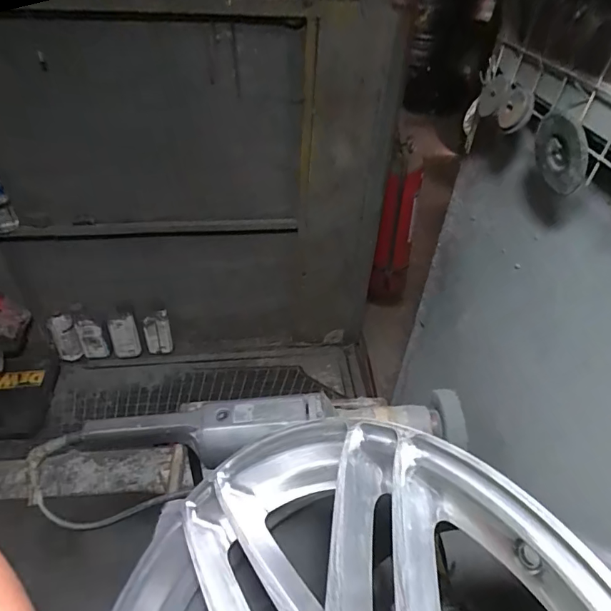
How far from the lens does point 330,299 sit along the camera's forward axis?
162.5cm

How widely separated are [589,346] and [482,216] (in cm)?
27.5

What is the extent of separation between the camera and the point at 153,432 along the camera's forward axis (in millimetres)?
611

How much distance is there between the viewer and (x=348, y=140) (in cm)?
118.1

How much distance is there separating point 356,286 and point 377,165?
47.4 cm

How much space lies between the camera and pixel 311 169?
1214 mm

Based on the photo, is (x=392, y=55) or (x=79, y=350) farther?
(x=79, y=350)

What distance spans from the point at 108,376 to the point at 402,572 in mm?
1489

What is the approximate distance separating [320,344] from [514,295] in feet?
3.37

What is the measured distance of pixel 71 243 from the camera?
1319 mm

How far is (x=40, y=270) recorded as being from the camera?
133.7 cm

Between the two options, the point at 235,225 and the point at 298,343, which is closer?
the point at 235,225

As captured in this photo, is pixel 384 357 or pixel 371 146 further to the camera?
pixel 384 357

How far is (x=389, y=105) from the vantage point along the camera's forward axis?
110.0 centimetres

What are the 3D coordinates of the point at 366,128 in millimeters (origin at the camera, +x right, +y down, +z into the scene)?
(160, -464, 1167)

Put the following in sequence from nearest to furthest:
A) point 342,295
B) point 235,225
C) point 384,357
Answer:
point 235,225 → point 342,295 → point 384,357

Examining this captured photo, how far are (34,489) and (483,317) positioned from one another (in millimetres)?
729

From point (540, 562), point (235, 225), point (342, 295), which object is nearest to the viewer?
point (540, 562)

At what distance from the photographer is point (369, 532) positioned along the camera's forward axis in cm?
33.0

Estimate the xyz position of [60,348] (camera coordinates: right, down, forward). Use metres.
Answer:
(-0.799, 0.141, 1.453)

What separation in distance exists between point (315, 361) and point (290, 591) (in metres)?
1.28

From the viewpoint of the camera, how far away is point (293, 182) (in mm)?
1252

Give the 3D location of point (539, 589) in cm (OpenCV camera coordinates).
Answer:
(12.6, 15.2, 23.9)
